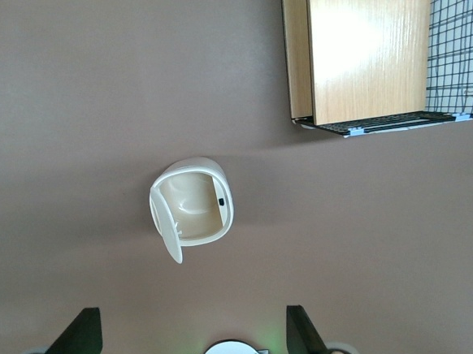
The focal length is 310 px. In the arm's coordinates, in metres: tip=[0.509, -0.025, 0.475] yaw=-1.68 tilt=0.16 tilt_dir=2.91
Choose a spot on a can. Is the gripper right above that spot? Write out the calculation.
Can: pixel (226, 204)
Spot straight below the gripper: (217, 151)
Offset right in the image ≈ 0.016 m
Offset up in the image ≈ -0.063 m
Image right, in the arm's axes = (cos(yaw), sin(yaw)) = (cos(-1.68), sin(-1.68)) = (-0.109, -0.994)
Image up, in the arm's axes = (-sin(yaw), cos(yaw)) = (0.994, -0.109)
Move = offset right × image right + offset up × image up = 0.016 × (-0.109, -0.994) + (-0.063) × (0.994, -0.109) = (-0.064, -0.009) m
Goal = tip + move = (0.509, -0.025) + (-0.064, -0.009) = (0.445, -0.034) m
Distance to move = √((-0.064)² + (-0.009)²) = 0.065 m
Lined up (within 0.02 m)? 0.065 ≥ 0.02, so no
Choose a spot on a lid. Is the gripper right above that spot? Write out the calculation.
Lid: pixel (167, 233)
Spot straight below the gripper: (217, 151)
Offset right in the image ≈ -0.082 m
Offset up in the image ≈ -0.111 m
Image right, in the arm's axes = (cos(yaw), sin(yaw)) = (cos(-1.68), sin(-1.68)) = (-0.109, -0.994)
Image up, in the arm's axes = (-sin(yaw), cos(yaw)) = (0.994, -0.109)
Move = offset right × image right + offset up × image up = -0.082 × (-0.109, -0.994) + (-0.111) × (0.994, -0.109) = (-0.101, 0.094) m
Goal = tip + move = (0.509, -0.025) + (-0.101, 0.094) = (0.408, 0.069) m
Distance to move = √((-0.101)² + 0.094²) = 0.138 m
Lined up (within 0.02 m)? 0.138 ≥ 0.02, so no
